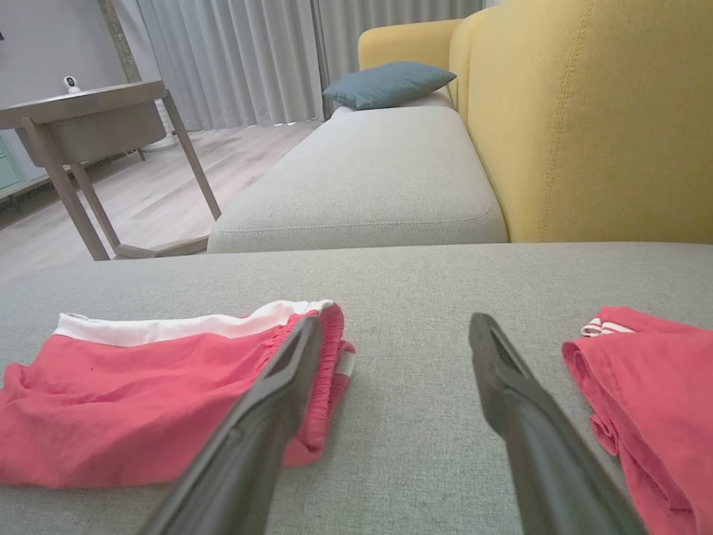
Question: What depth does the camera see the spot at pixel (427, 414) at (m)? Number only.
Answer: 0.23

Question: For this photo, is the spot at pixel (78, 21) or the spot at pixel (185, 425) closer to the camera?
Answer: spot at pixel (185, 425)

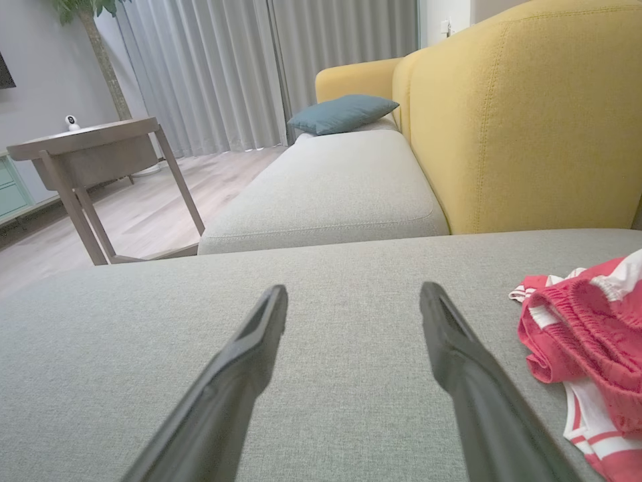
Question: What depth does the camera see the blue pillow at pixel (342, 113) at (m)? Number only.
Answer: 1.72

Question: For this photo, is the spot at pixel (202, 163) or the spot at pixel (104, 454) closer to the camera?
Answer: spot at pixel (104, 454)

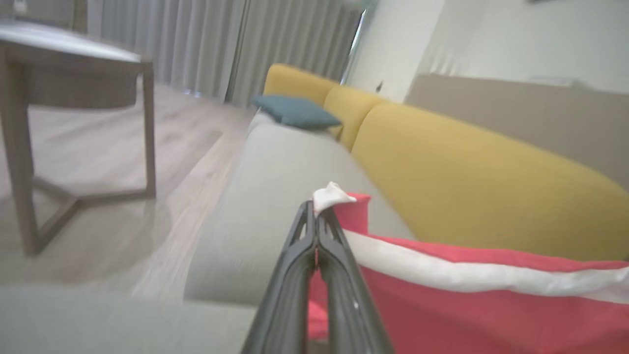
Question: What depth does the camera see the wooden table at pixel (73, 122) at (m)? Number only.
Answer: 1.40

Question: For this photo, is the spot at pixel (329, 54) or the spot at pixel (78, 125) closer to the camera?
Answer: spot at pixel (78, 125)

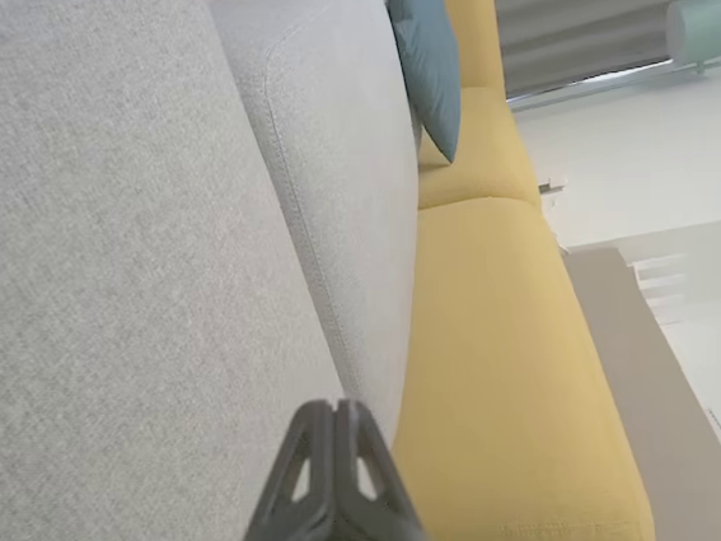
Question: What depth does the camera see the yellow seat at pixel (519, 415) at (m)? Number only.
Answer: 0.93

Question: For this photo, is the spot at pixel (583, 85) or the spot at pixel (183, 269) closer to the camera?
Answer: spot at pixel (183, 269)

